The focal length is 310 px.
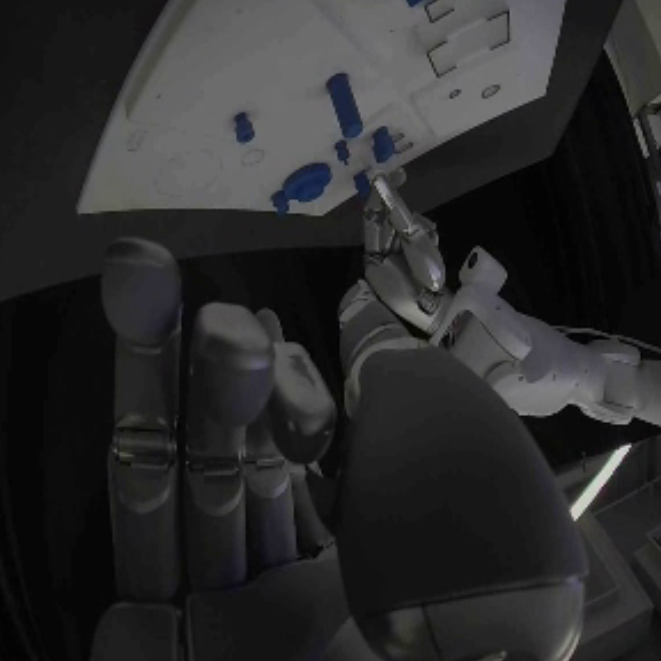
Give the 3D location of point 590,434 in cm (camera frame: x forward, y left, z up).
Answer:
(105.1, -117.7, -34.7)

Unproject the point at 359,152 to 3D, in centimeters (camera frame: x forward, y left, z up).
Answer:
(35.8, -3.4, 17.5)

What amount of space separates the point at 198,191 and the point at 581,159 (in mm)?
1514

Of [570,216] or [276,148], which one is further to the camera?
[570,216]

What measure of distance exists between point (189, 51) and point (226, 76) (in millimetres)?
31

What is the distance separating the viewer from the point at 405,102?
0.276 m

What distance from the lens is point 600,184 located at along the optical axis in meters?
0.981

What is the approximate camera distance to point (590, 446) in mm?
1055

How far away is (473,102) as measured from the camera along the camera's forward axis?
29.2 centimetres

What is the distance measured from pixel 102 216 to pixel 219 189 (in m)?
0.121

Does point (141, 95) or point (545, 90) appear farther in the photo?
point (545, 90)

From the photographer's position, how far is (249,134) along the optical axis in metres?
0.200

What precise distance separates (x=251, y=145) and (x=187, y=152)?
0.059 m

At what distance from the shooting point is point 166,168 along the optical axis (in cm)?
23.1

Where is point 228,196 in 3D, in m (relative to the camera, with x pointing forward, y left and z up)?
(0.328, 0.114, 0.122)

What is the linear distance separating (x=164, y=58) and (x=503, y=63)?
0.932 feet

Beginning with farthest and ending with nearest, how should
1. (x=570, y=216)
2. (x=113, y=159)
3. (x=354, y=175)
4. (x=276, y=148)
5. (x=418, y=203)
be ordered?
(x=570, y=216) → (x=418, y=203) → (x=354, y=175) → (x=276, y=148) → (x=113, y=159)

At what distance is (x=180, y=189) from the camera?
10.62 inches

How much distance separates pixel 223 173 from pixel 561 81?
1.363 ft

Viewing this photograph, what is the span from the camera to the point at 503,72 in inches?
9.60

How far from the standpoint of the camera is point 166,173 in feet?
0.773

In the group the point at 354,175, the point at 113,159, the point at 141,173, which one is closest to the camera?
the point at 113,159

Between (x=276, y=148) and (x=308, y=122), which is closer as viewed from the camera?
(x=308, y=122)
